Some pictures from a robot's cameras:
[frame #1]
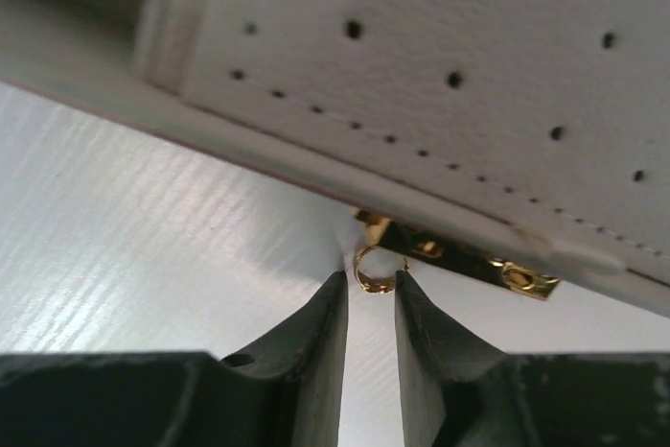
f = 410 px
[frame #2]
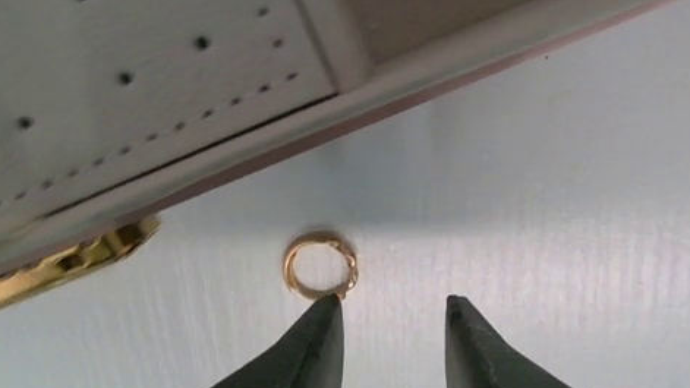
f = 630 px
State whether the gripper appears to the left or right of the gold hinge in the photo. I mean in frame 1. Left.
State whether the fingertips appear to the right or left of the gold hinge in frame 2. Right.
